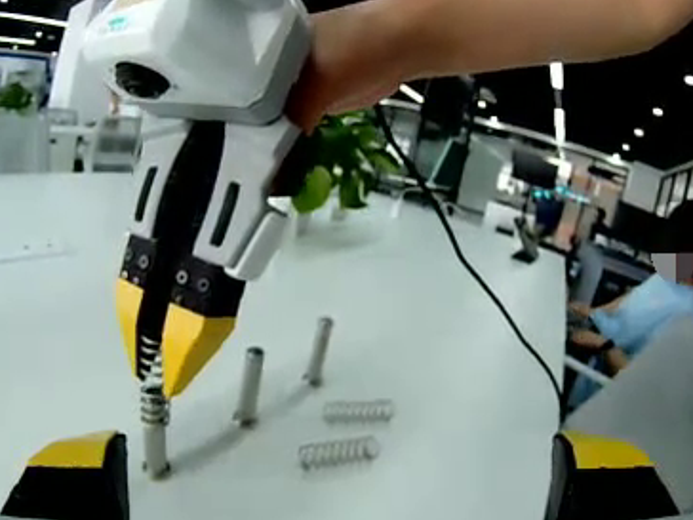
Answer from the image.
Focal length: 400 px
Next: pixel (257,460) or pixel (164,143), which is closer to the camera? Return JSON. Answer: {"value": "pixel (164,143)"}
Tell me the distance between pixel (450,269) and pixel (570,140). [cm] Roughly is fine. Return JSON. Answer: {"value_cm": 618}
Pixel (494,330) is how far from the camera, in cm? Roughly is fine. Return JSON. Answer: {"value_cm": 54}
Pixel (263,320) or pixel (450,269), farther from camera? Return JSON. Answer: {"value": "pixel (450,269)"}
